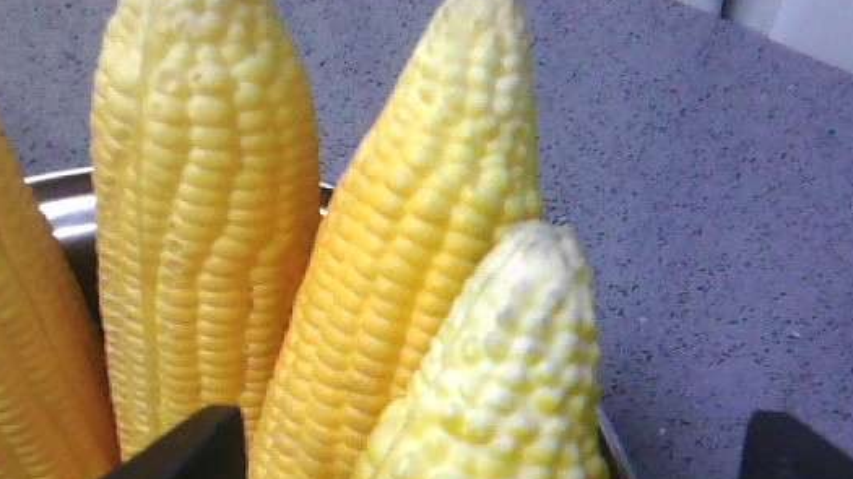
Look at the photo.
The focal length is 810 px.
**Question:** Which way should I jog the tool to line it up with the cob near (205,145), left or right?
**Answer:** My answer: left.

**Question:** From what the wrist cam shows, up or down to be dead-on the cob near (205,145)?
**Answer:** Looks like up.

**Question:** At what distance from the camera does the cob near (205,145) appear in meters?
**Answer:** Roughly 0.149 metres from the viewpoint.

